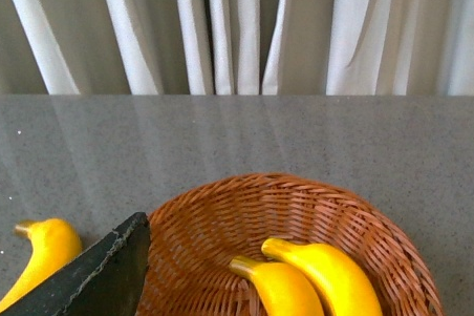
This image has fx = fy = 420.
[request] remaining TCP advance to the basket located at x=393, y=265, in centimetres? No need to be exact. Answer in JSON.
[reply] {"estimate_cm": 15}
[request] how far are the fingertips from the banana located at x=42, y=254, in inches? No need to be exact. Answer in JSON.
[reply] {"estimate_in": 13}
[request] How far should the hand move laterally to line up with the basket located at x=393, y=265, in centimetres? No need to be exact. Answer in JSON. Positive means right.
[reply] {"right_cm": 7}
